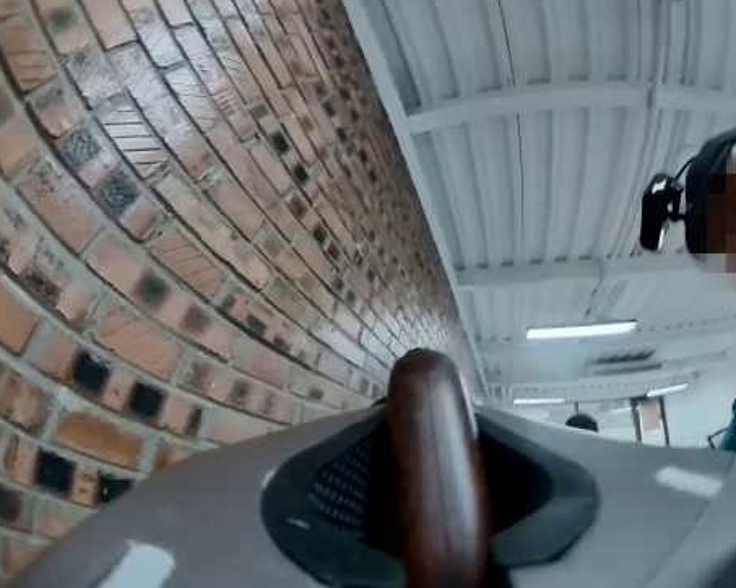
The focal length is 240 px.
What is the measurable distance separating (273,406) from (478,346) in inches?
139.67

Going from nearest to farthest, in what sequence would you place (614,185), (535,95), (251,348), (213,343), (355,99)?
(213,343), (251,348), (355,99), (535,95), (614,185)

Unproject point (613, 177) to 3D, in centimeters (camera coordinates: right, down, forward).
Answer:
(158.3, -79.2, 104.2)

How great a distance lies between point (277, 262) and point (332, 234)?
183 millimetres

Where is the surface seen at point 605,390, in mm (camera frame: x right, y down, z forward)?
(5976, 2594, 4315)

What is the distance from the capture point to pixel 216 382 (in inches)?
13.09

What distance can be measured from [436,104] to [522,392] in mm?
5895

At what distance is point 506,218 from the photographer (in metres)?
1.63

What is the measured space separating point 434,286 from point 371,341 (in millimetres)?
781

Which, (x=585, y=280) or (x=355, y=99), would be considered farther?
(x=585, y=280)

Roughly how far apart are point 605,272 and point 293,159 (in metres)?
2.42

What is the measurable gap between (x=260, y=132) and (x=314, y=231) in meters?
0.23

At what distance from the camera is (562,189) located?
1.27 m

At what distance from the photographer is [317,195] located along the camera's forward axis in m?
0.55

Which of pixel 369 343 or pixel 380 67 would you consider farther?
pixel 380 67

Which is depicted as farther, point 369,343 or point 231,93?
point 369,343

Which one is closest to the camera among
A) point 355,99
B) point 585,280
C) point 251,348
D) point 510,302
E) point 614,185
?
point 251,348

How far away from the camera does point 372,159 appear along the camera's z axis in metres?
0.78

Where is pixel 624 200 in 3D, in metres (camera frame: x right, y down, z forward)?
(1.795, -0.688, 1.113)

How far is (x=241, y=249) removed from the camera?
0.39m

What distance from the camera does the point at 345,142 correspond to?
64.1 centimetres

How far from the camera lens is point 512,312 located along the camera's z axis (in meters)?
2.61

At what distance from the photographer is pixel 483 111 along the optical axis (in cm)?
98.8
